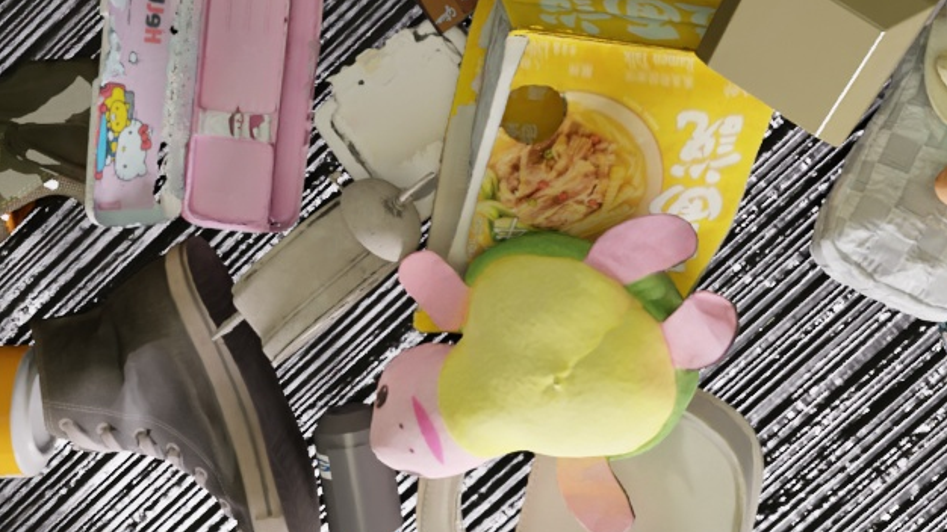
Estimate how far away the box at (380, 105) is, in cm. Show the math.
Edges: (425, 21), (391, 184)
Physical size ~ 9.8 cm
Size in pixels = sqrt((425 - 391)**2 + (184 - 21)**2) = 167 px
Focal length ~ 1390 px
Distance = focal length * physical size / size in pixels = 1390 * 9.8 / 167 = 81.6 cm
